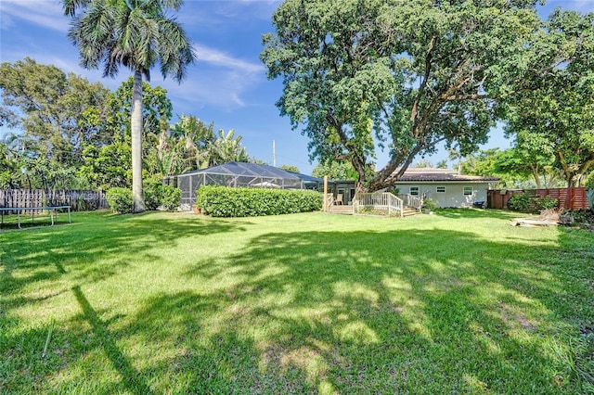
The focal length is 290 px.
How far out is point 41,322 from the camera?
8.79ft

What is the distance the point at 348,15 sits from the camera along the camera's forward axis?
13.1 meters

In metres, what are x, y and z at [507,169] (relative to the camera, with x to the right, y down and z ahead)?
(16.92, -2.28, 23.05)

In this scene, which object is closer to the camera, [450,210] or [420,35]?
[420,35]

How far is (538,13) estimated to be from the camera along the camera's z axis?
1264 centimetres

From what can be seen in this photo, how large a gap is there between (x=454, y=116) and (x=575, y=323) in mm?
16111

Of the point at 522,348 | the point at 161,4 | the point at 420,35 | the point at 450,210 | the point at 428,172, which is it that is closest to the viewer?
the point at 522,348

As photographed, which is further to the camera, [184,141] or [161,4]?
[184,141]

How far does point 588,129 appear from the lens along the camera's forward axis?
13562 mm

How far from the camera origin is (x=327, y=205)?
1912 centimetres

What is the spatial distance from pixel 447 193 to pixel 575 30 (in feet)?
51.7

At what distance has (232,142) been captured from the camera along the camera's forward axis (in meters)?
27.8

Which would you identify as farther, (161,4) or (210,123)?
(210,123)

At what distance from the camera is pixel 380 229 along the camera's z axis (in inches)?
391

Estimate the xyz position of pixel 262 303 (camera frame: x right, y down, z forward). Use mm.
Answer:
(-394, 1203, 3242)

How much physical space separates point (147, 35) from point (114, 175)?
35.9 ft

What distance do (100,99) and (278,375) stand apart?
31.2 metres

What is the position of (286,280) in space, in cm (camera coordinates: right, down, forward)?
(-15, 117, 402)

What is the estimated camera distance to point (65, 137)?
25.3 metres

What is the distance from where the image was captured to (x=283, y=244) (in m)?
6.72

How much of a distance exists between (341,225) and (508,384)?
29.7 ft

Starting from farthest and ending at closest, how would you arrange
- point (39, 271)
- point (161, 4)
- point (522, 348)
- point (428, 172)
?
point (428, 172) → point (161, 4) → point (39, 271) → point (522, 348)

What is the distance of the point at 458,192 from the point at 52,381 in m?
27.7
